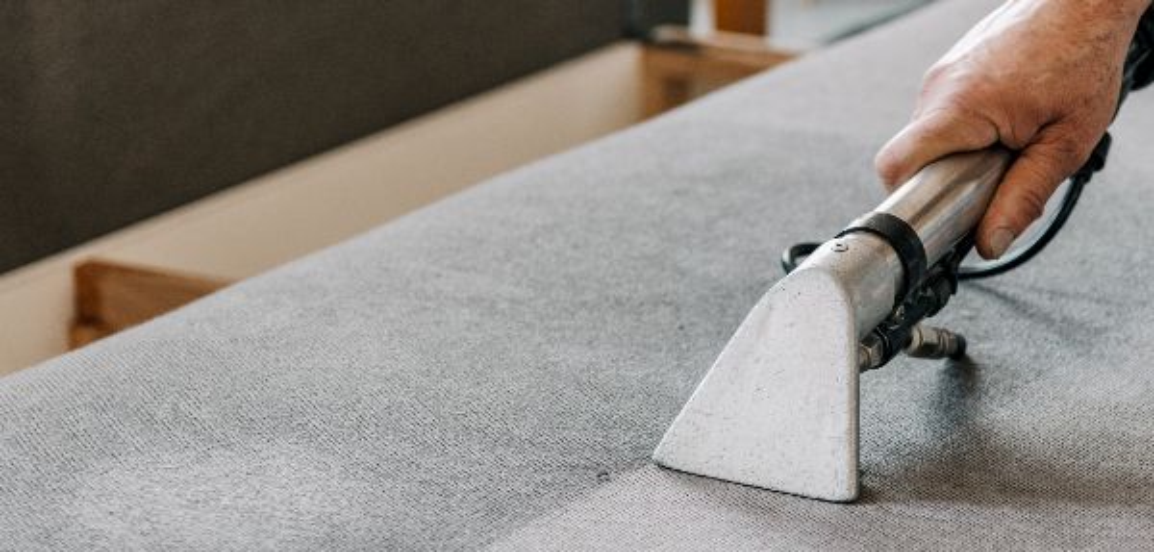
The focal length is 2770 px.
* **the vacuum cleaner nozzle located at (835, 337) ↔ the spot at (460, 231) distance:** 0.44 meters
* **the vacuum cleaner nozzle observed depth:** 1.26 meters
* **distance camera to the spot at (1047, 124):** 1.43 meters
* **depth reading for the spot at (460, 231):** 1.65 meters
